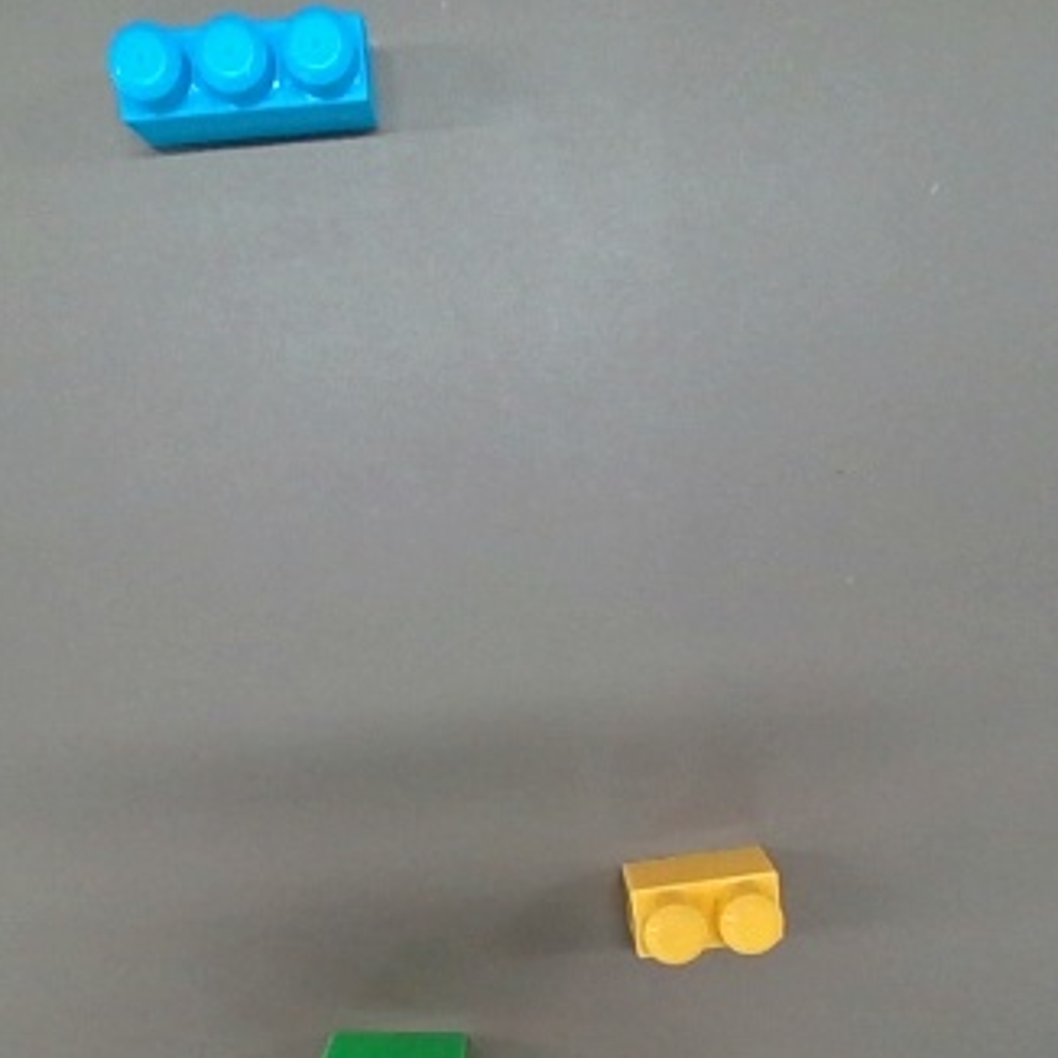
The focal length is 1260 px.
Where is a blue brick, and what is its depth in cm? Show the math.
Location: (225, 79)
Edge pixels: (113, 87), (369, 68)
Size in pixels = sqrt((369 - 113)**2 + (87 - 68)**2) = 257 px
Physical size ~ 9.4 cm
Distance from the camera = focal length * physical size / size in pixels = 1260 * 9.4 / 257 = 46.1 cm
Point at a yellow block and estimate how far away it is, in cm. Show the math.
Location: (696, 903)
Edge pixels: (631, 915), (780, 897)
Size in pixels = sqrt((780 - 631)**2 + (915 - 897)**2) = 150 px
Physical size ~ 6.1 cm
Distance from the camera = focal length * physical size / size in pixels = 1260 * 6.1 / 150 = 51.2 cm
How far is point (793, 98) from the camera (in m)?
0.497
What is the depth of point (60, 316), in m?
0.516
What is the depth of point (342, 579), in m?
0.537
